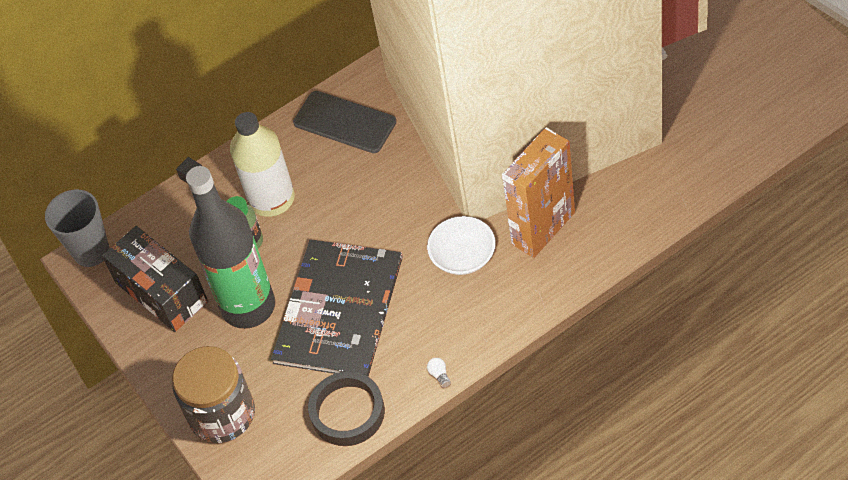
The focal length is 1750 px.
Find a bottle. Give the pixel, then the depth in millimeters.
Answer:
[261, 167], 2348 millimeters

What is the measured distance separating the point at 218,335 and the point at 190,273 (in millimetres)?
94

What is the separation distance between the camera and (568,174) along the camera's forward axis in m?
2.30

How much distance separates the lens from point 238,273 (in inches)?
88.10

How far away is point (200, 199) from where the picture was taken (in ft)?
7.00

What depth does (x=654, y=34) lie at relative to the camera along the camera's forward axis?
2233 mm

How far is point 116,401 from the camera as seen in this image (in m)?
3.24

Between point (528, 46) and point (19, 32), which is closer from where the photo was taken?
point (528, 46)

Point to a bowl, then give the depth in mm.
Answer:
(461, 245), 2375 mm

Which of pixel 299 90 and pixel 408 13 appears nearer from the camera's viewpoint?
pixel 408 13

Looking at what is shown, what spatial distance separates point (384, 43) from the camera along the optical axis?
2452mm

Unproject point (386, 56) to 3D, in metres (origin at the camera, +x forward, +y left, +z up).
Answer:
(2.482, 0.053, 0.261)

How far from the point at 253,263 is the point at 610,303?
1.14 m

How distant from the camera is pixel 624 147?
7.886 ft

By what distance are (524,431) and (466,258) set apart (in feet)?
2.69

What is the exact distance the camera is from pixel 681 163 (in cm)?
241.2

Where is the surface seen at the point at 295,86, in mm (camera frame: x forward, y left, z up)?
(3031, 223, 266)

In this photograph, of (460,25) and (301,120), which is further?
(301,120)

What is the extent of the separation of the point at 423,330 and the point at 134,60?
744 mm
